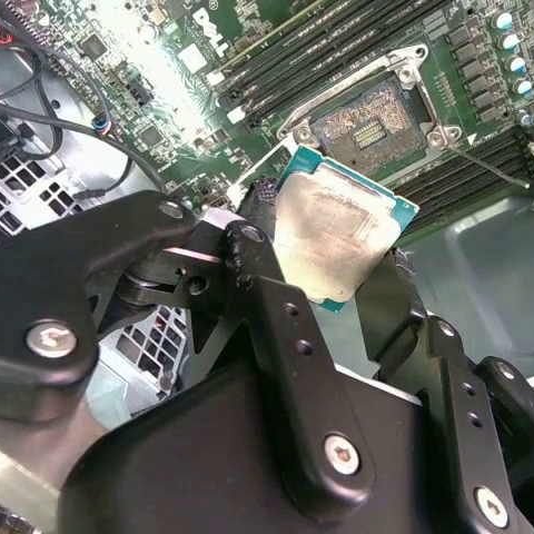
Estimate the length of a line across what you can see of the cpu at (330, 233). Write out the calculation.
Real size ≈ 3.9 cm
Edges: (275, 202), (378, 260)
Size in the image = √((378 − 275)² + (260 − 202)²) = 118 px
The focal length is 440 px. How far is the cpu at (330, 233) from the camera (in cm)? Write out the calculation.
Distance = focal length × real size ÷ size in the image = 440 × 3.9 ÷ 118 = 14.5 cm
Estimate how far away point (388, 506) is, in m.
0.064
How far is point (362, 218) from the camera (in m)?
0.140
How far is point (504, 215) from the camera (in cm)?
30.4
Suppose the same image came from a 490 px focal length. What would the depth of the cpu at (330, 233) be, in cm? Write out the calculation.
Distance = focal length × real size ÷ size in the image = 490 × 3.9 ÷ 118 = 16.2 cm
